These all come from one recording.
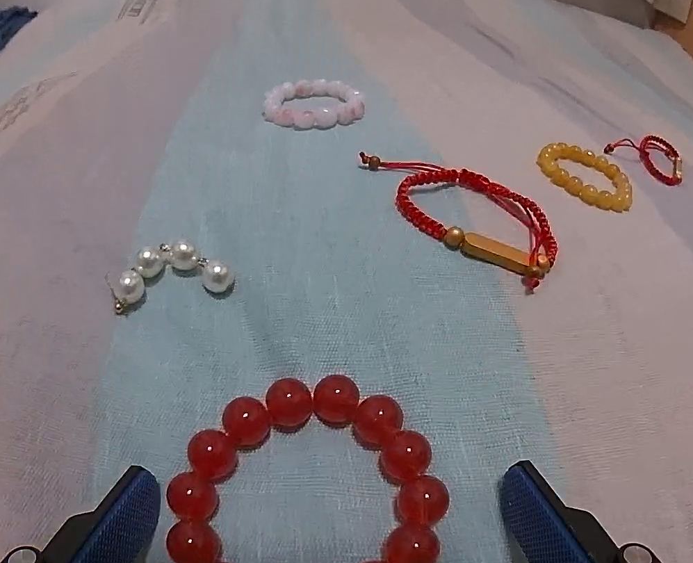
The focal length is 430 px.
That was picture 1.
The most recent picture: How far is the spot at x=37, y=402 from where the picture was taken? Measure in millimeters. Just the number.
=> 109
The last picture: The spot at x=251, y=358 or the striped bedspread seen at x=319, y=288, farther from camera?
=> striped bedspread seen at x=319, y=288
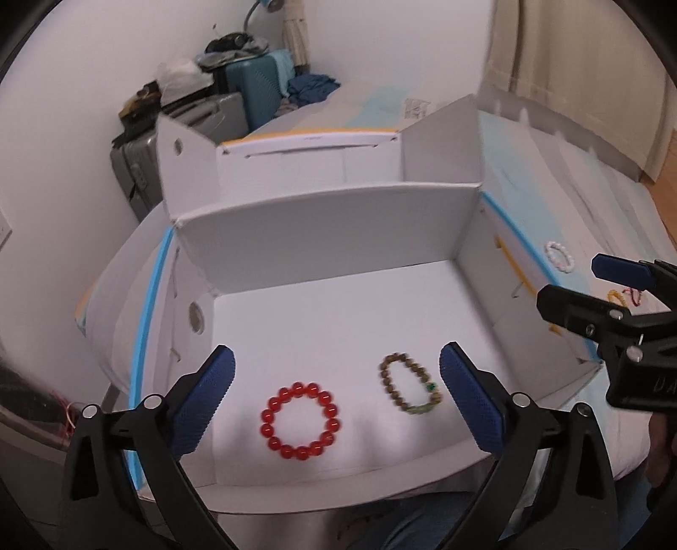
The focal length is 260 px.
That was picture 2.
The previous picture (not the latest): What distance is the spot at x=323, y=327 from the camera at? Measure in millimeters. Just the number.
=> 138
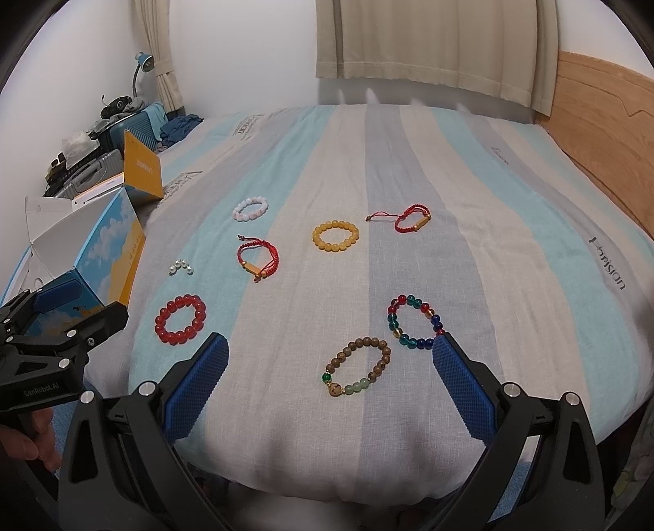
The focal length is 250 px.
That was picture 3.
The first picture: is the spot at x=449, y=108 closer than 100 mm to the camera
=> No
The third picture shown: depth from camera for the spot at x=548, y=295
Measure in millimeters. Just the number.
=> 255
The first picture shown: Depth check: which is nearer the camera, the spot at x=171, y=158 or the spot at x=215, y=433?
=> spot at x=215, y=433
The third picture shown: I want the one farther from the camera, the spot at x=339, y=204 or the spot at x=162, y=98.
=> spot at x=162, y=98
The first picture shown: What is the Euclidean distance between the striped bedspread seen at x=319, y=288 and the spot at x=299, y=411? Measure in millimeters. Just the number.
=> 48
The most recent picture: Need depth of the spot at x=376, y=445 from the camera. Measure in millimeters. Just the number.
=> 170
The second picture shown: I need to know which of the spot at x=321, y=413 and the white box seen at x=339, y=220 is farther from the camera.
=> white box seen at x=339, y=220
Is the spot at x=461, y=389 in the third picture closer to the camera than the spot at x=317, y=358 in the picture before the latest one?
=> Yes
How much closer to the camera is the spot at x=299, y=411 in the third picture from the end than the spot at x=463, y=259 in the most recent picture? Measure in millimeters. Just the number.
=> 201
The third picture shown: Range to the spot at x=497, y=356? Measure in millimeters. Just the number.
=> 213
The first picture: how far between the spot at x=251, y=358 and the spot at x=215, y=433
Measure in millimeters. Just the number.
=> 28
